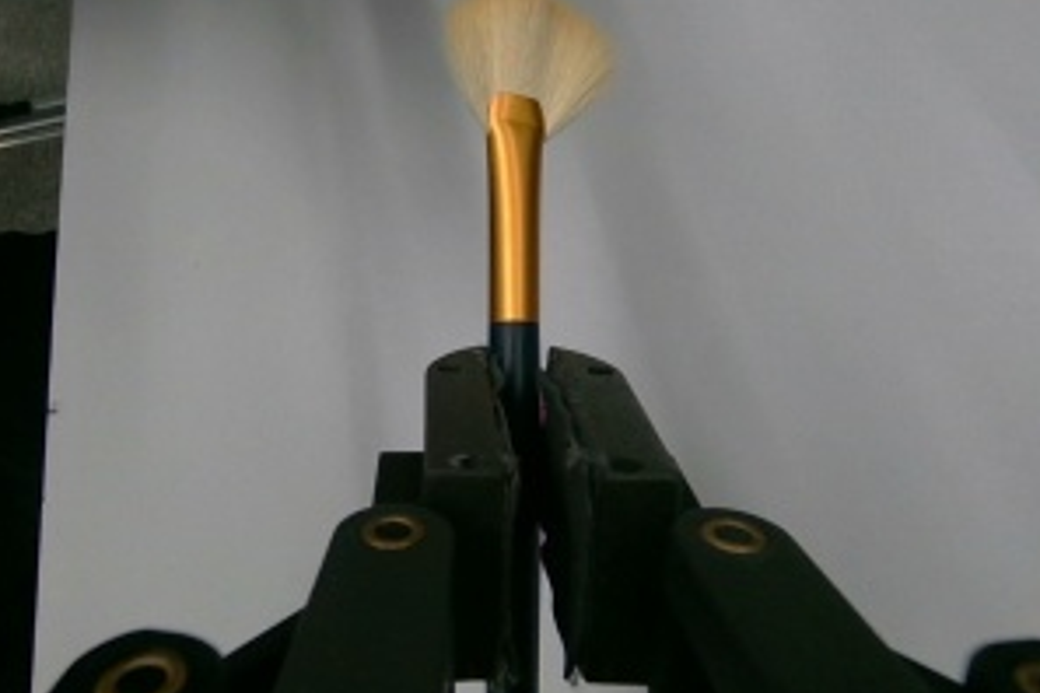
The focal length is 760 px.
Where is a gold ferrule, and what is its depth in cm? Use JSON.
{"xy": [516, 117], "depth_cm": 9.1}
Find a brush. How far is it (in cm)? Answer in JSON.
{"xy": [527, 47], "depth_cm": 9.2}
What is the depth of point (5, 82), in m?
1.154
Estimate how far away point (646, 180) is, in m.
0.226
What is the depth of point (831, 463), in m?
0.179
